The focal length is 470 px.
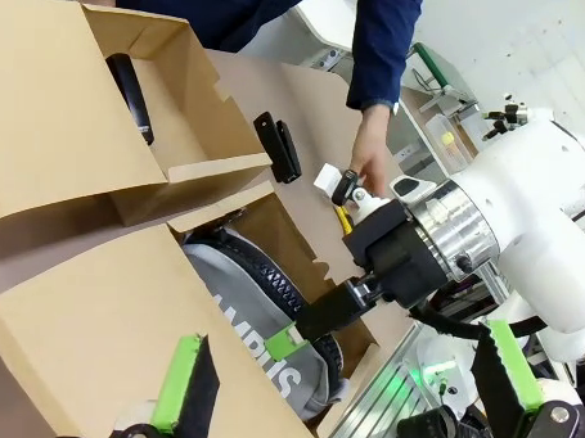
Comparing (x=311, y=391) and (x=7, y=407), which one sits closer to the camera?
(x=7, y=407)

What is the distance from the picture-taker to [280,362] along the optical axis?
1.403 feet

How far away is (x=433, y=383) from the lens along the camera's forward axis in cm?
98.2

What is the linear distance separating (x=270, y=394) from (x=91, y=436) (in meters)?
0.176

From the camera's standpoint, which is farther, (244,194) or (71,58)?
(244,194)

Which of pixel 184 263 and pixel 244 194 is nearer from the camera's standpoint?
pixel 184 263

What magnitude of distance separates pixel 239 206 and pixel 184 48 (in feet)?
0.908

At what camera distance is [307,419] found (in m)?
0.411

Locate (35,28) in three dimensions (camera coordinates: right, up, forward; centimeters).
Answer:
(-24.7, 17.9, 37.2)

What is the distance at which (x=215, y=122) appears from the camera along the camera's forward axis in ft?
2.009

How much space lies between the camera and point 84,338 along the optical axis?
0.262m

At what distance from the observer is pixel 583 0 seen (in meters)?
2.703

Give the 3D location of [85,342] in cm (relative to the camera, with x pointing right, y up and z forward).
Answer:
(-12.7, -7.5, 26.0)

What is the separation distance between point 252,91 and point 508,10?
309.5 cm

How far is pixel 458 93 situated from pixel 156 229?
2.138 metres

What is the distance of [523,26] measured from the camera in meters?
2.988

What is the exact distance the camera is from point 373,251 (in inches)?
16.40

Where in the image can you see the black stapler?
(280,148)
